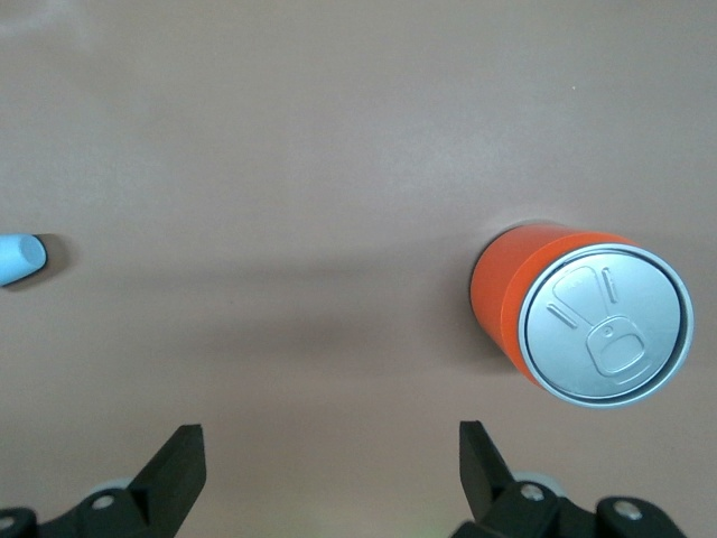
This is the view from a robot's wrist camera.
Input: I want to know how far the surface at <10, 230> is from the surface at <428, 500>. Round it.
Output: 77 cm.
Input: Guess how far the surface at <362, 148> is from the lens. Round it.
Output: 60 cm.
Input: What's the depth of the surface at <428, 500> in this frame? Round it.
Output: 68 cm.
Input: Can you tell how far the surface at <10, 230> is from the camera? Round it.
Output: 65 cm.
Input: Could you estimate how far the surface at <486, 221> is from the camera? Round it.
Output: 60 cm.
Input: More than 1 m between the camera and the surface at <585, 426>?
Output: No.
